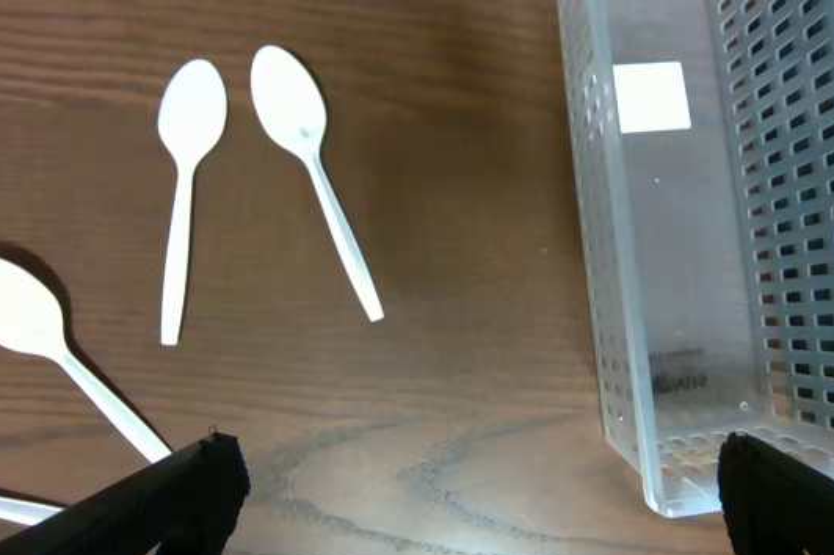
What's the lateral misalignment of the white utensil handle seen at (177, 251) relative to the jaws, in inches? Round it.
Left 7 in.
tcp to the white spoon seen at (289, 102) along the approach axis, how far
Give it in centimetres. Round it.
25 cm.
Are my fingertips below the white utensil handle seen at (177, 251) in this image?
Yes.
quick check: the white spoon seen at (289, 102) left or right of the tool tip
Left.
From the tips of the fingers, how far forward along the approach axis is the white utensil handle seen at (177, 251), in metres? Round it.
0.20 m.
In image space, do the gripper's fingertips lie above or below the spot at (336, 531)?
Above.
